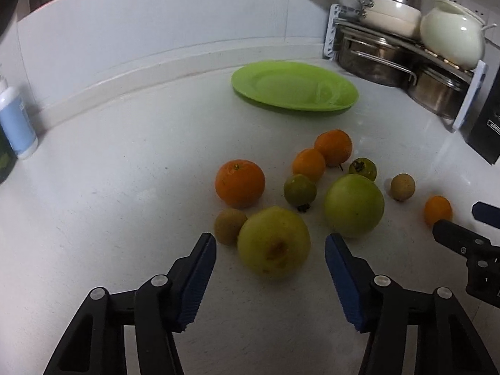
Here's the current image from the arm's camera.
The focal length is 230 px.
Say the depth of the green plate. In inches, please. Answer in JSON. Answer: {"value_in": 14.8}
How wide does the yellow-green round fruit @ [273, 244] measure in inches? Answer in JSON. Answer: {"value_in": 1.7}
Is it the yellow-green round fruit @ [273, 244] or the greener apple @ [355, 202] that's closer to the camera? Answer in JSON. Answer: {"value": "yellow-green round fruit"}
